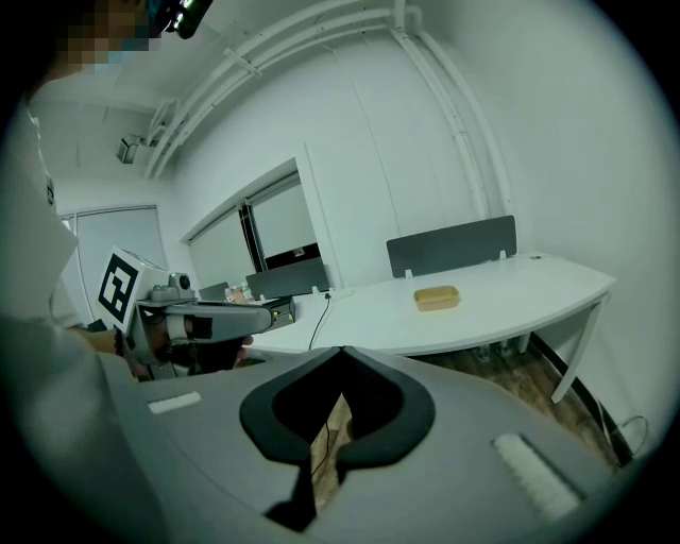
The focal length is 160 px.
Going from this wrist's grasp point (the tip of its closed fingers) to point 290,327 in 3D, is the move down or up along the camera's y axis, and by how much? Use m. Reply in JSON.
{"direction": "down", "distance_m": 0.227}

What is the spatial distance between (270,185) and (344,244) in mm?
952

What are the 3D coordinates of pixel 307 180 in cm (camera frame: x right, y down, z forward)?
(-24.4, -63.6, 104.0)

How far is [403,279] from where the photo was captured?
36.69 inches

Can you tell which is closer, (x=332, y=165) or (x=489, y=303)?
(x=489, y=303)

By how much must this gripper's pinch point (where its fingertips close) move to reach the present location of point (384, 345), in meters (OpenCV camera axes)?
(0.135, 0.179, 0.348)

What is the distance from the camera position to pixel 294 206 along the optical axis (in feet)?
4.34

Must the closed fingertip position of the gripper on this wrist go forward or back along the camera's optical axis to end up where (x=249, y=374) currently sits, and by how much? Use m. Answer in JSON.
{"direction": "back", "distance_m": 0.051}

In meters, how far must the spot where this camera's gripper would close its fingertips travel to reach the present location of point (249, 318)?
0.09

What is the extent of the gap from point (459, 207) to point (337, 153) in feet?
2.88

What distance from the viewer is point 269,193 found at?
1.37 meters

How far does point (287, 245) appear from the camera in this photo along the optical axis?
142.4cm

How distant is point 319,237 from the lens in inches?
43.76

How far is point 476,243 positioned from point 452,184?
39.8 centimetres

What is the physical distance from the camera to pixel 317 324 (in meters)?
0.70

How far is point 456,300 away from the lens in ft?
1.66

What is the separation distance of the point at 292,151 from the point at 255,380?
140.2cm

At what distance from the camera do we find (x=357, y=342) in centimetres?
50.7

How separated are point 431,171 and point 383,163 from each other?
313mm

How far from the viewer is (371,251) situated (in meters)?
1.06

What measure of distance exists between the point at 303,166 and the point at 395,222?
765 millimetres

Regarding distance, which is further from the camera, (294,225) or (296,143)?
(294,225)

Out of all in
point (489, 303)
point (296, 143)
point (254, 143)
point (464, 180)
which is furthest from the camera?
point (254, 143)

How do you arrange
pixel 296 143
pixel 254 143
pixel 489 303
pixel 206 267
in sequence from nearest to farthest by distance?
pixel 489 303
pixel 296 143
pixel 254 143
pixel 206 267

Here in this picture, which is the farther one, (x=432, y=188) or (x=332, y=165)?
(x=332, y=165)

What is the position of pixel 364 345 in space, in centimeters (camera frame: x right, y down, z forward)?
(7.3, 24.3, 48.1)

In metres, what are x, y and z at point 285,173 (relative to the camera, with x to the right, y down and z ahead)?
(-0.488, -0.826, 1.220)
